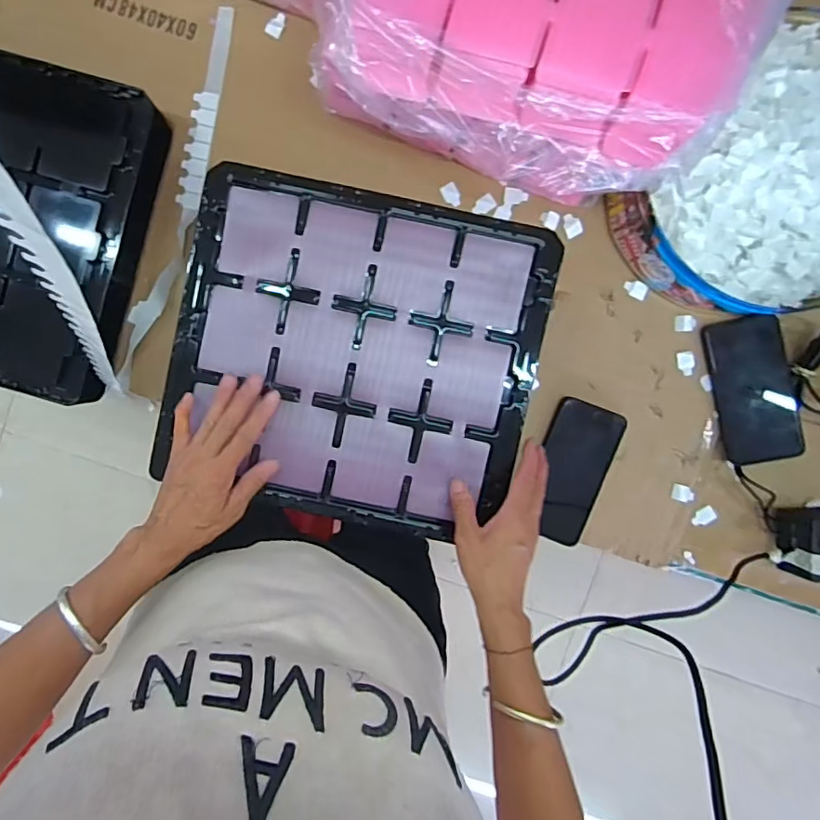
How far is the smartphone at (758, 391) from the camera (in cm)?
62.2
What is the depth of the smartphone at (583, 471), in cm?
64.1
